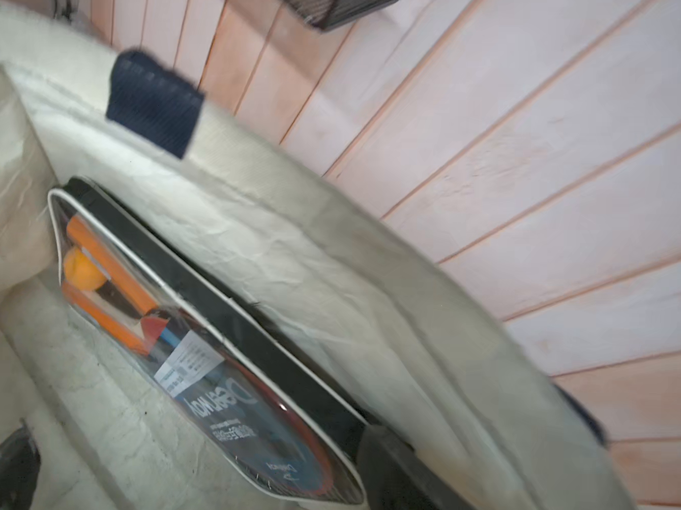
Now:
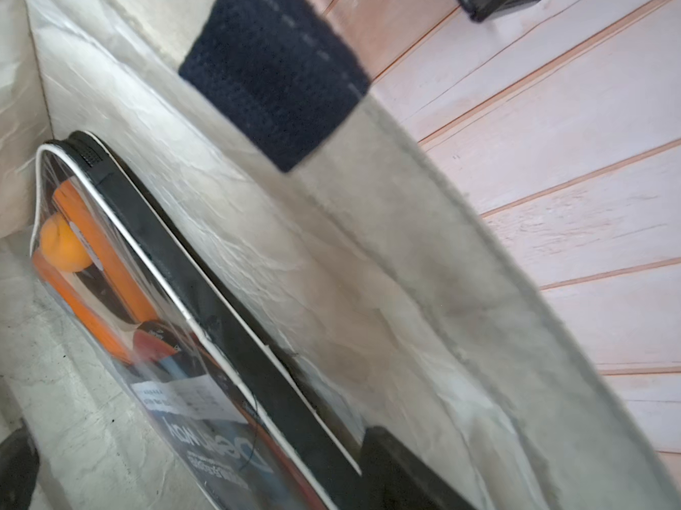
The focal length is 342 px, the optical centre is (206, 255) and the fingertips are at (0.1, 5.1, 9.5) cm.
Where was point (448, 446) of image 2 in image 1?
[371, 339]
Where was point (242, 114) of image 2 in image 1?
[146, 131]
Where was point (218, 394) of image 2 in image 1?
[202, 345]
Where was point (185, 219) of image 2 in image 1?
[154, 218]
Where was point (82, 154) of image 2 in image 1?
[75, 189]
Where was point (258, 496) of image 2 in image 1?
[262, 438]
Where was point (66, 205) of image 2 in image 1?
[77, 236]
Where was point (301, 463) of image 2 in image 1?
[270, 381]
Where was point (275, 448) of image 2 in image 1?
[250, 375]
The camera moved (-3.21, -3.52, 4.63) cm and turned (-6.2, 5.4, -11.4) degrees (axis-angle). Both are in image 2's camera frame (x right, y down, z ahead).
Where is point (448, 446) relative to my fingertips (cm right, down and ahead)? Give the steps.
Same point in image 1: (371, 339)
Lens distortion: small
Corrected for the turn = (371, 339) rotated by (6.2, -5.4, 11.4) degrees = (315, 324)
Shift in x = 315 - 448 = -133 px
Pixels from centre = 315 - 206 = 109 px
Depth = (focal length * move right - pixels from centre * move ahead) / shift = (342 * (-3.21) - 109 * 4.63) / (-133) = (-1097.82 - 504.67) / (-133) = -1602.49 / (-133) = 12.0 cm
Right of the camera: about 8.5 cm
Down from the camera: about 6.3 cm
From the fingertips = (right, down, depth) - fingertips = (8.5, 6.3, 12.0) - (0.1, 5.1, 9.5) = (8.4, 1.2, 2.5) cm
Is that point where the fingertips would close? no
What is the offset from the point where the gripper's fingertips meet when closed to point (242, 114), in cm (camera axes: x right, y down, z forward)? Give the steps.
Same point in image 1: (146, 131)
Lens distortion: small
Corrected for the turn = (146, 131) rotated by (6.2, -5.4, 11.4) degrees = (140, 71)
Shift in x = 140 - 242 = -102 px
Pixels from centre = 140 - 206 = -66 px
Depth = (focal length * move right - pixels from centre * move ahead) / shift = (342 * (-3.21) - (-66) * 4.63) / (-102) = (-1097.82 - (-305.58)) / (-102) = -792.24 / (-102) = 7.8 cm
Right of the camera: about 0.8 cm
Down from the camera: about -3.0 cm
From the fingertips = (right, down, depth) - fingertips = (0.8, -3.0, 7.8) - (0.1, 5.1, 9.5) = (0.7, -8.1, -1.7) cm
Is that point where the fingertips would close? no
